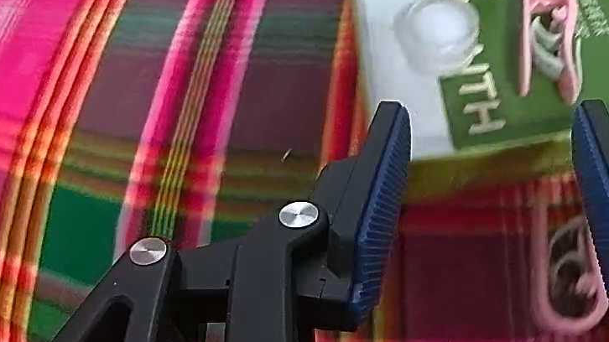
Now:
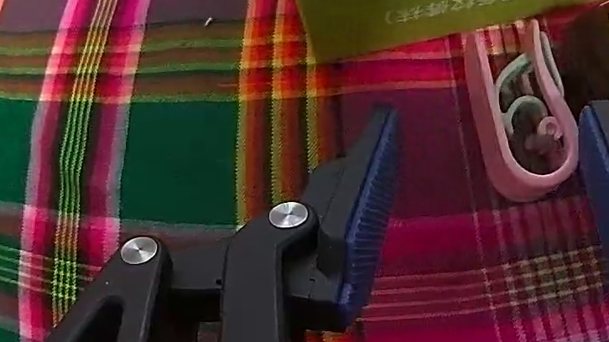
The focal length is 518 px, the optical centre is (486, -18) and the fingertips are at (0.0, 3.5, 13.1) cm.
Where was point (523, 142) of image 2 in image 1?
[565, 290]
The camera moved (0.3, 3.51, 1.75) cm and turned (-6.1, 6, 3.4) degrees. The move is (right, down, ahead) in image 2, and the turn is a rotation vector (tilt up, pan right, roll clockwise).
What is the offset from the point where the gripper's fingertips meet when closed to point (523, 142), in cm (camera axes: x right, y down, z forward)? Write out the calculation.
Match in image 1: (565, 290)
Lens distortion: too large to triangulate
Depth by eye ≈ 13.0 cm
Right of the camera ≈ 1.0 cm
Down from the camera ≈ 4.2 cm
Offset = (right, down, depth) - fingertips = (1.0, 4.2, 13.0) - (0.0, 3.5, 13.1) = (1.0, 0.7, -0.1) cm
Would closing now pinch that exact spot? yes
